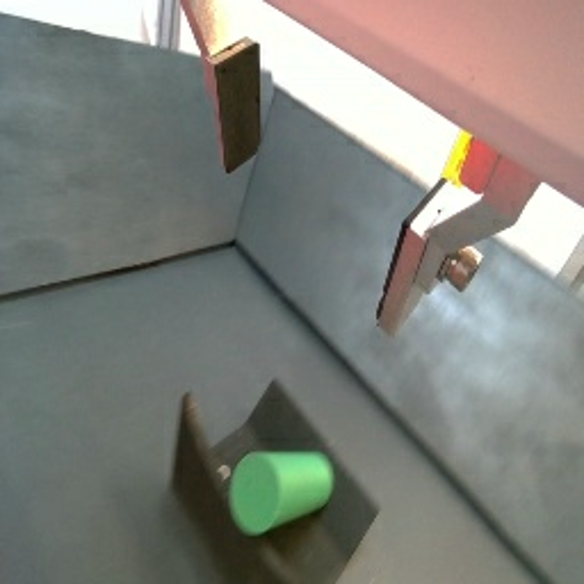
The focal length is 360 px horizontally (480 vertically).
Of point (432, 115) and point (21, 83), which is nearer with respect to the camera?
point (21, 83)

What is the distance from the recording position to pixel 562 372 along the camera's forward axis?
1.169 feet

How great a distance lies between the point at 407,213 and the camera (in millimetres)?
459

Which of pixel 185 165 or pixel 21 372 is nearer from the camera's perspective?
pixel 21 372

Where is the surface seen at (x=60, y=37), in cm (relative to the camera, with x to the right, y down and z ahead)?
(-24.2, -20.8, 38.1)

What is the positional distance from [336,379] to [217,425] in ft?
0.490

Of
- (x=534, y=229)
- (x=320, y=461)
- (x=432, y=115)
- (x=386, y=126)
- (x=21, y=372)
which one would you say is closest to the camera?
(x=320, y=461)

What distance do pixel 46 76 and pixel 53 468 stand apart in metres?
0.301

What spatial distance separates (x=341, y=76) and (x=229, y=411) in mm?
473

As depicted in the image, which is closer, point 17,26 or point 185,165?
point 17,26

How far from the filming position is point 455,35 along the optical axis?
63mm

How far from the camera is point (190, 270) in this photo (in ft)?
1.507

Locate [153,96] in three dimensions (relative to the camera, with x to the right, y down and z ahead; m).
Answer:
(-0.166, -0.188, 0.449)

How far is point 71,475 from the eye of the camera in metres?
0.255

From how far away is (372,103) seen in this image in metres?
0.566

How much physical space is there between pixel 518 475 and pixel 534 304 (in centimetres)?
13.8

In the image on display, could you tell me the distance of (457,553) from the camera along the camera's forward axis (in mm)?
310

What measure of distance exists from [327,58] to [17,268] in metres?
0.524

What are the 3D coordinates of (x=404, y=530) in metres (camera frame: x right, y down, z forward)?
(0.104, 0.154, 0.309)

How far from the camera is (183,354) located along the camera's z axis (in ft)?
1.191

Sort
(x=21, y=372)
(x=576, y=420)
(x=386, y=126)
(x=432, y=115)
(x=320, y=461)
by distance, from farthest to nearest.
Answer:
(x=386, y=126), (x=432, y=115), (x=576, y=420), (x=21, y=372), (x=320, y=461)

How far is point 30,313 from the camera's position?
33.7 cm

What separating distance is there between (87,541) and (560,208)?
0.563 metres
